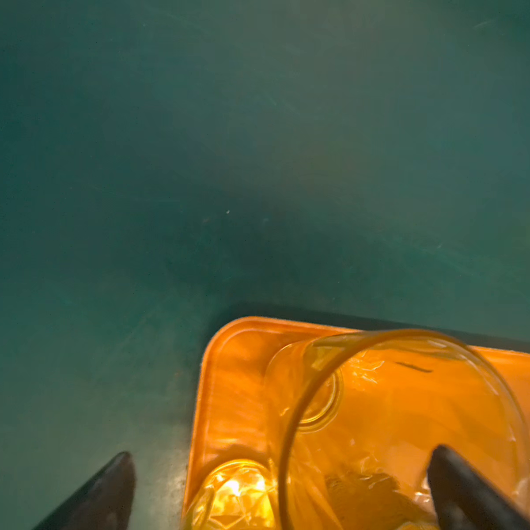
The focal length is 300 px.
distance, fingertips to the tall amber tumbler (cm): 15
